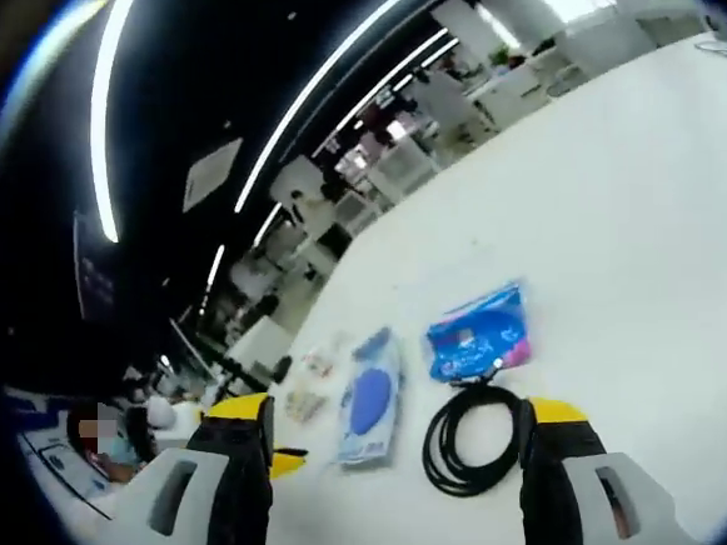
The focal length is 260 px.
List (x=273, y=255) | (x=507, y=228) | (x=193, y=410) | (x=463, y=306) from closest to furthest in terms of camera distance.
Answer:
(x=193, y=410) < (x=463, y=306) < (x=507, y=228) < (x=273, y=255)

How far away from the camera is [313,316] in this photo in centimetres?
90.8

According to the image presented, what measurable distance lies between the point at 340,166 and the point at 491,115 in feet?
7.229

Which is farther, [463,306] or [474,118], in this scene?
[474,118]

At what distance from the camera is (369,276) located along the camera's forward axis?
73.5cm

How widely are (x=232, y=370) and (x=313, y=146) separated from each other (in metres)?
5.036

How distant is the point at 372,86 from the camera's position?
432.1 centimetres

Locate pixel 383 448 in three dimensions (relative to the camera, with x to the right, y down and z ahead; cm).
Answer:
(1.7, 19.8, 25.0)

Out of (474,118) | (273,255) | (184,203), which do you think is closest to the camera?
(474,118)

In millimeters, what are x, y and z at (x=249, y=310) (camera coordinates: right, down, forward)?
(-2274, 745, 4888)

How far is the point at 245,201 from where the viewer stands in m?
4.663

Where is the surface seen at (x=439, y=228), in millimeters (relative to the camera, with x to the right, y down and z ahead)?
(174, -102, 583)

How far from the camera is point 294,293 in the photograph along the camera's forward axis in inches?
194.68

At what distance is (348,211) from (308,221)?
27.29 inches

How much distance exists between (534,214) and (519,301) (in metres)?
0.194

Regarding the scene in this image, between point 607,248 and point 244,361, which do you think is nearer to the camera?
point 607,248

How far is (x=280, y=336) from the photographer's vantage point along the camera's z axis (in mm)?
2156

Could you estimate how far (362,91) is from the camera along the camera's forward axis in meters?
4.387

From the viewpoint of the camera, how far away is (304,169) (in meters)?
4.932

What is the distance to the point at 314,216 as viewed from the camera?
343.4cm

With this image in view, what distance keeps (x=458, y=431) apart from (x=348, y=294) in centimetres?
58.3

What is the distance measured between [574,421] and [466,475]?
5.92 inches

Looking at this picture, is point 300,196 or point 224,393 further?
point 300,196
